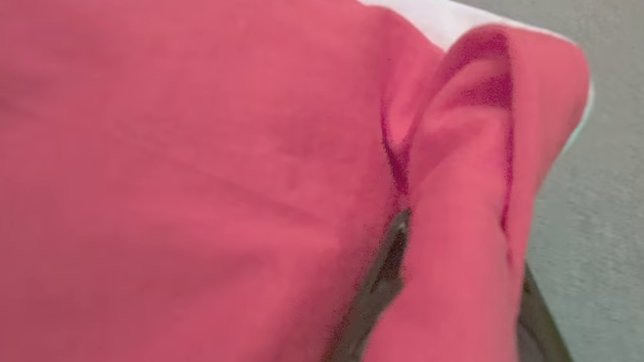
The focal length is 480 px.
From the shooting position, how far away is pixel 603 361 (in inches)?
5.67

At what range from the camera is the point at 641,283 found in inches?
6.40

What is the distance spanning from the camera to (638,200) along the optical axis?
0.598ft

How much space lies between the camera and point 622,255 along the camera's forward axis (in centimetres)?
16.6

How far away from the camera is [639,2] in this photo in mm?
279

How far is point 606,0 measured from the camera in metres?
0.26

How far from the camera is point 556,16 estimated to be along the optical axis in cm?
22.3
